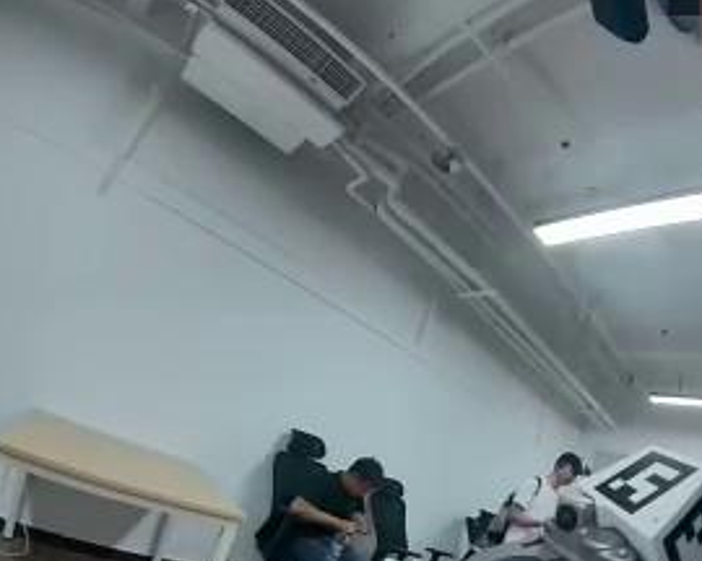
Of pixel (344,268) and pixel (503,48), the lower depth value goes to pixel (503,48).
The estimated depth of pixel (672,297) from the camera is 3.51 m.
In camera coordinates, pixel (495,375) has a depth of 4.06 m.
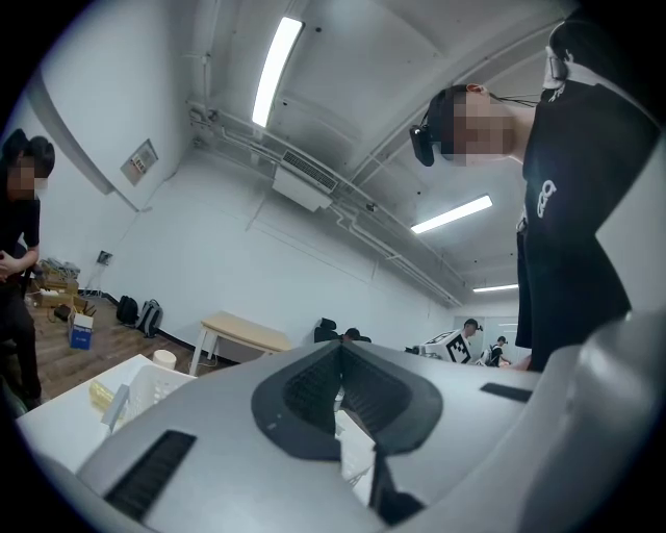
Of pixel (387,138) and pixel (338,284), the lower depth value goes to pixel (387,138).
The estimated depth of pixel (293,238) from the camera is 2.72 m.
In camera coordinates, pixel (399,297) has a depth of 3.77 m.
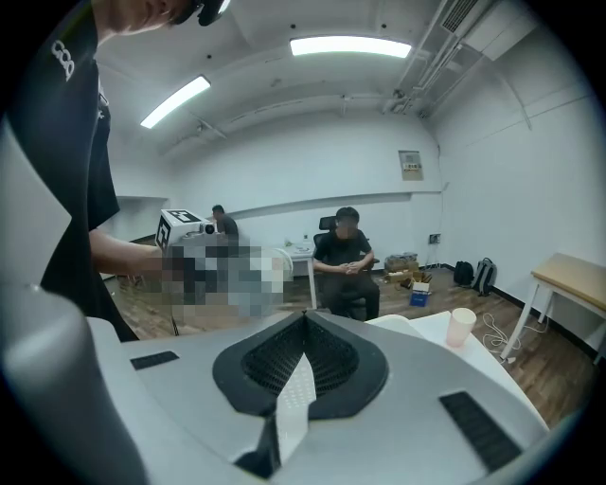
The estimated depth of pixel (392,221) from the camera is 2.31 m.
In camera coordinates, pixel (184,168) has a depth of 2.59 m.
